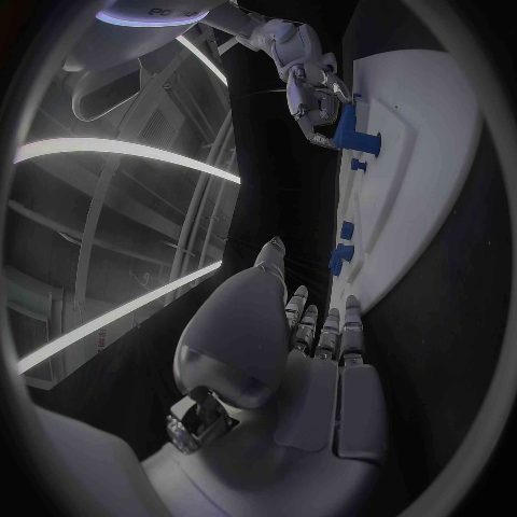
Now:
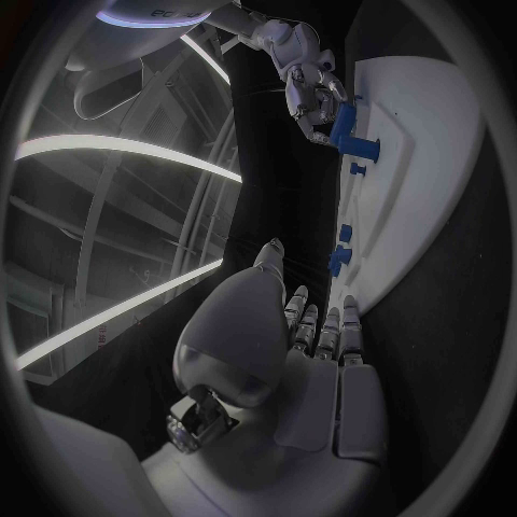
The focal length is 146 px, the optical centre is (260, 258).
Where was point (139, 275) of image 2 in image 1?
[138, 278]
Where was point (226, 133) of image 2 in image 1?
[224, 134]
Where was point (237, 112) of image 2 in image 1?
[235, 113]
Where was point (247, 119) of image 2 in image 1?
[245, 119]
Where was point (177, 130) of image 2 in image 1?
[175, 133]
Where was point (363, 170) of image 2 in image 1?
[364, 166]
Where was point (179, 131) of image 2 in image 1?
[177, 134]
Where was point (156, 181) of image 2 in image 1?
[155, 184]
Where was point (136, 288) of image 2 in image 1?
[135, 291]
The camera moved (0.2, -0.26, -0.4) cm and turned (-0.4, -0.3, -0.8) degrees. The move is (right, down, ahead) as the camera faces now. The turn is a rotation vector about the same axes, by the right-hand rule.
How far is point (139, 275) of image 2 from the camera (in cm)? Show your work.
Same point in image 1: (138, 278)
Lens distortion: too large to triangulate
Estimated depth ≈ 204.4 cm
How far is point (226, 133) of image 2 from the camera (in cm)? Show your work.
Same point in image 1: (224, 134)
Lens distortion: too large to triangulate
Estimated depth ≈ 235.6 cm
